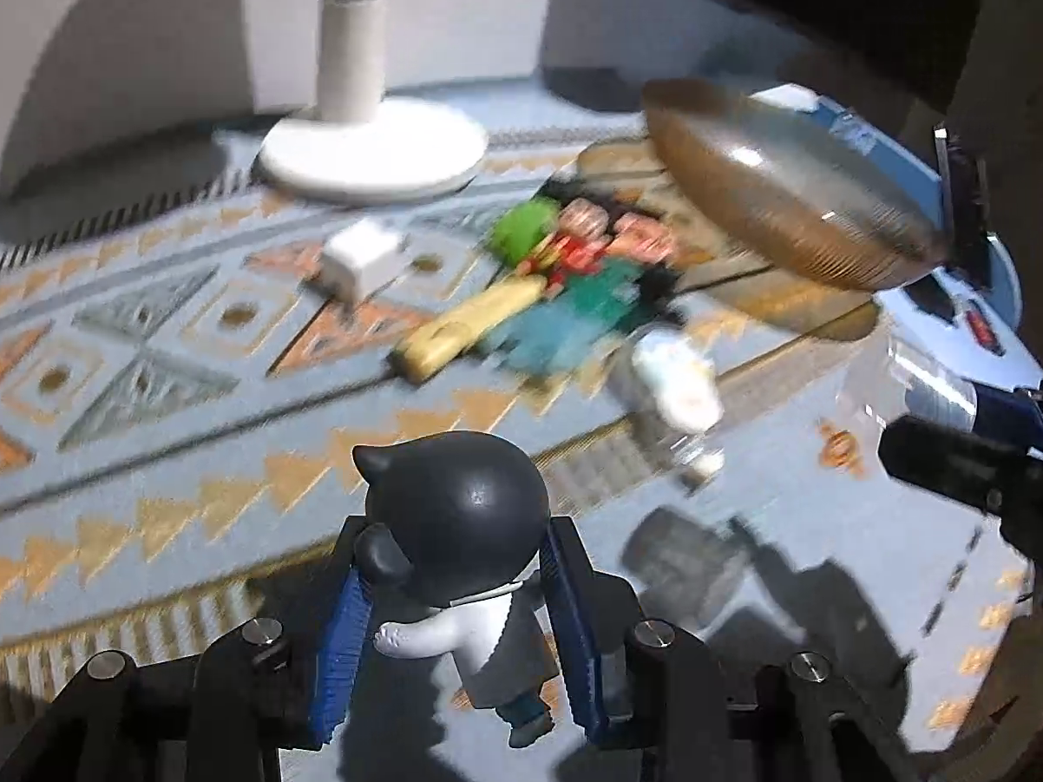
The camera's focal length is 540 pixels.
What is the longest dimension of the white charger cube? (Unit: metres)
Answer:
0.047
Grasp planning: width of the white charger cube? (Unit: metres)
Answer:
0.033
what depth is the red-clothed figurine at column 579, row 243 at
(Unit: metres)
Answer:
0.247
Depth reading at the black-headed toy figurine at column 453, row 505? (Unit: metres)
Answer:
0.099
Where along the depth axis is the white charger cube, counting from the camera? (Unit: metres)
Answer:
0.231
